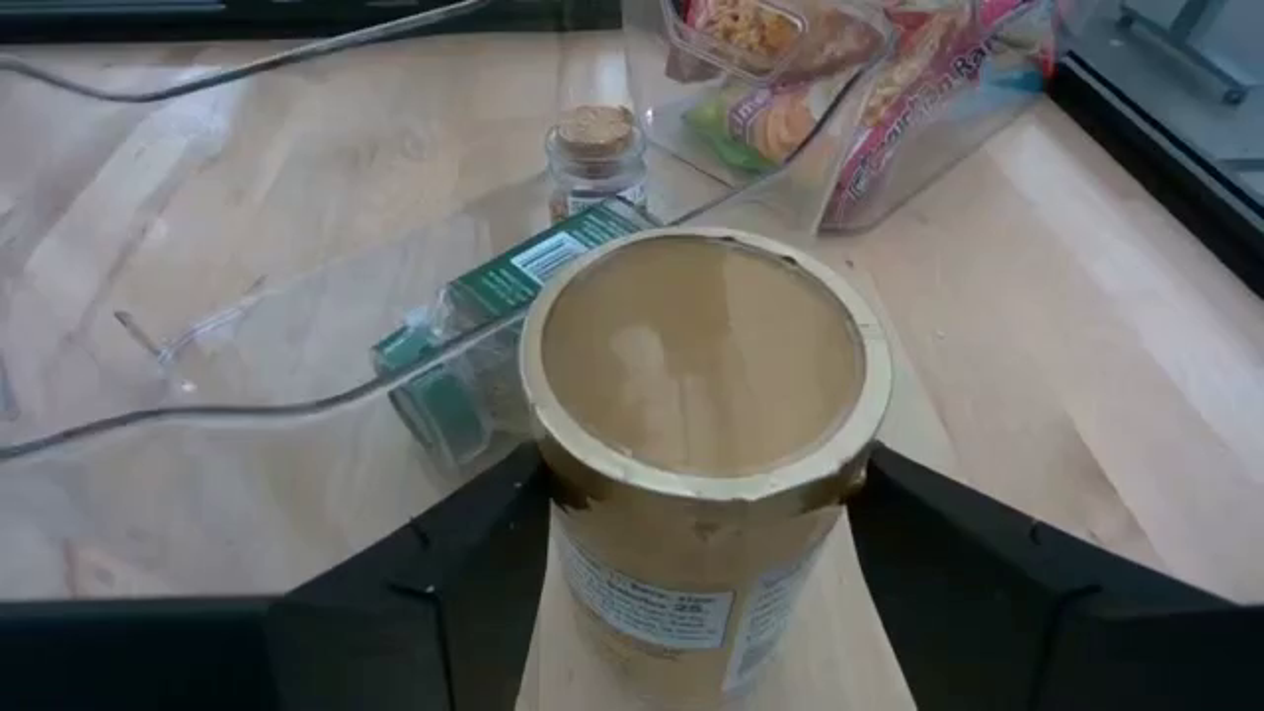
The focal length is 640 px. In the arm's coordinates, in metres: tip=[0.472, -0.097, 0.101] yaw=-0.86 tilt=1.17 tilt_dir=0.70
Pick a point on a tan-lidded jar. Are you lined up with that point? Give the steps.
Tan-lidded jar: at (708, 358)
Where the gripper would land if lowered straight down: (670, 677)
Gap right in the picture ≈ 0.003 m
Gap up in the picture ≈ 0.019 m
Picture right, in the arm's axes = (cos(yaw), sin(yaw)) = (cos(-0.86), sin(-0.86)) = (0.652, -0.758)
Picture up, in the arm's axes = (-sin(yaw), cos(yaw)) = (0.758, 0.652)
Move = gap right × picture right + gap up × picture up = 0.003 × (0.652, -0.758) + 0.019 × (0.758, 0.652) = (0.016, 0.010) m
Target = tip + move = (0.472, -0.097) + (0.016, 0.010) = (0.488, -0.087) m
Length of the move = √(0.016² + 0.010²) = 0.019 m
Lined up (within 0.02 m)? 0.019 < 0.02, so yes
